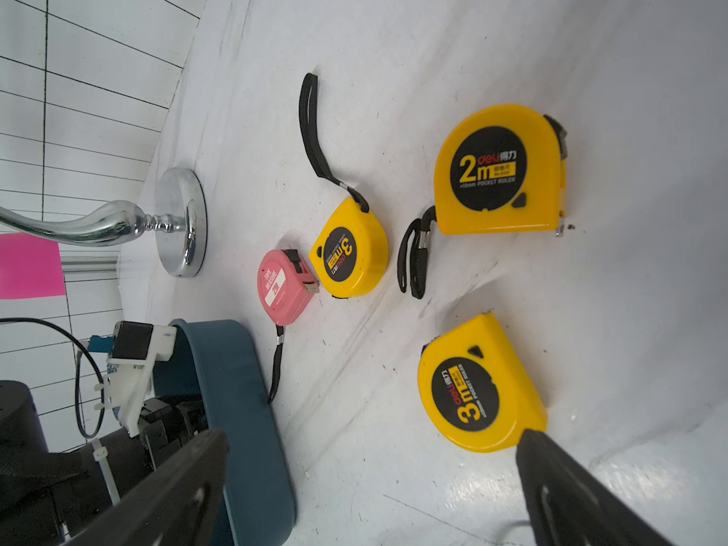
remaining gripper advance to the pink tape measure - 16.6 centimetres
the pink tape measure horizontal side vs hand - left
